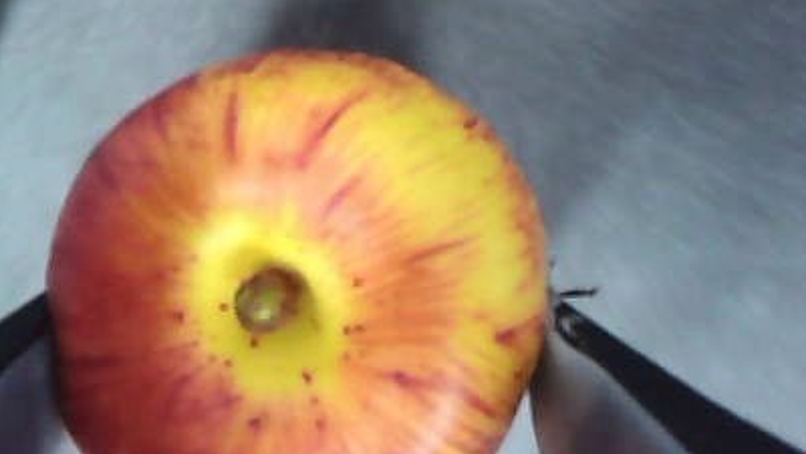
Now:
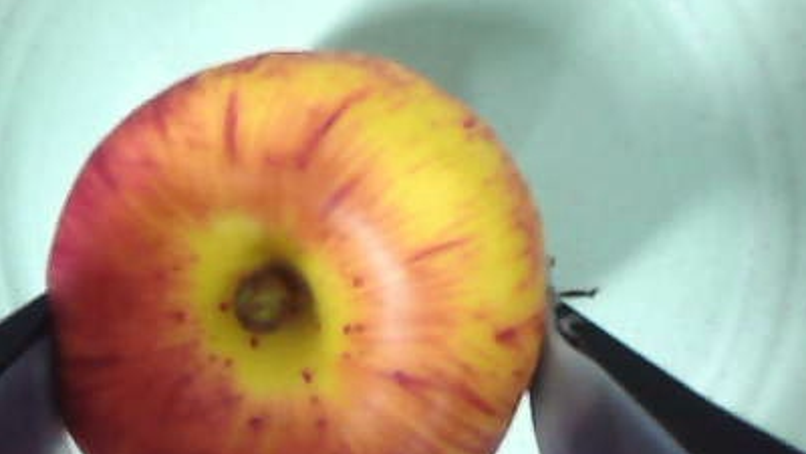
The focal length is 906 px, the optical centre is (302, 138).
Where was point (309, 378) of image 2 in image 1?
moved
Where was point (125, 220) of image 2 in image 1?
moved
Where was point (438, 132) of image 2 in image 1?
moved
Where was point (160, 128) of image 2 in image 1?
moved
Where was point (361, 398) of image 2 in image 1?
moved
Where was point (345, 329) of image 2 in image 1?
moved
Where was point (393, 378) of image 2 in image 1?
moved
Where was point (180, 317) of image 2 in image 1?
moved
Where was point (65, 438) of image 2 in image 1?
on the gripper
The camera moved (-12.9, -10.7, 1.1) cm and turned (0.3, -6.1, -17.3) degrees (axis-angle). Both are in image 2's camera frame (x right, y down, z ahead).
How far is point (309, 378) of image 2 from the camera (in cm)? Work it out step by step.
Same point in image 1: it moved, so can't triangulate
Depth by eye: about 11.0 cm
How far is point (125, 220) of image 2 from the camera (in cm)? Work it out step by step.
Same point in image 1: it moved, so can't triangulate
Depth by eye: about 11.4 cm
